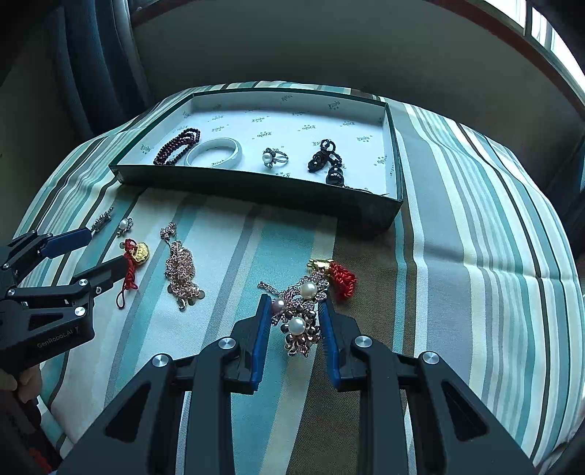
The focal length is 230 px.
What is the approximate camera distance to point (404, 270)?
6.27 inches

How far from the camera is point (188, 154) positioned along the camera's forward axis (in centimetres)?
23.1

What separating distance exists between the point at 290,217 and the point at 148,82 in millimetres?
1048

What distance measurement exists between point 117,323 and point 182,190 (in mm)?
149

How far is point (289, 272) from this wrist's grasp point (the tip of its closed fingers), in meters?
0.039

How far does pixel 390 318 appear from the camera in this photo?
0.142 meters

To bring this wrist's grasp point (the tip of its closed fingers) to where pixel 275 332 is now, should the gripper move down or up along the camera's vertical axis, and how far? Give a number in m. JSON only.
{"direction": "down", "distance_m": 0.022}

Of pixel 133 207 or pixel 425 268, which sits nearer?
pixel 425 268

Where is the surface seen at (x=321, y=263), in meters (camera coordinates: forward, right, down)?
(0.162, 0.020, 0.014)

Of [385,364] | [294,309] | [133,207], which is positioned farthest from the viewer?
[133,207]

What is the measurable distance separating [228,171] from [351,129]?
0.194 metres

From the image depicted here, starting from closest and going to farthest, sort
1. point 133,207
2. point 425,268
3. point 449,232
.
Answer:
point 425,268 < point 449,232 < point 133,207

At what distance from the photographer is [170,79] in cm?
63.3

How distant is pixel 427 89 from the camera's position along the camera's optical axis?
0.512 metres

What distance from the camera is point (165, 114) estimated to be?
272 mm

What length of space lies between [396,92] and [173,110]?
680 millimetres

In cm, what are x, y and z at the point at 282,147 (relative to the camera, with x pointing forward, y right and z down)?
(24.8, -1.4, -11.6)

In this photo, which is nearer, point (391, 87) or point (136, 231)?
point (136, 231)

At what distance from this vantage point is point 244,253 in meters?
0.173

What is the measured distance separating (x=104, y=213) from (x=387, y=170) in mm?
328

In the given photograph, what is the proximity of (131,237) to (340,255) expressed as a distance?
0.203 m

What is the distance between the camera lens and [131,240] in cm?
17.6

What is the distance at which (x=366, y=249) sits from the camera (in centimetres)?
17.2

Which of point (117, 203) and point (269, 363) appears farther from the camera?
point (117, 203)

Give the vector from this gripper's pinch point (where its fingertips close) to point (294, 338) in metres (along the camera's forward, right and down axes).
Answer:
(-0.026, -0.001, 0.010)

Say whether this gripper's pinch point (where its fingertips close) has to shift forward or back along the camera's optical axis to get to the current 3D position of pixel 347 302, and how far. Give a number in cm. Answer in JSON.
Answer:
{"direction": "forward", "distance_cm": 2.1}

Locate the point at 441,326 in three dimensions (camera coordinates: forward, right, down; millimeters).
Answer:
(134, 111, 62)
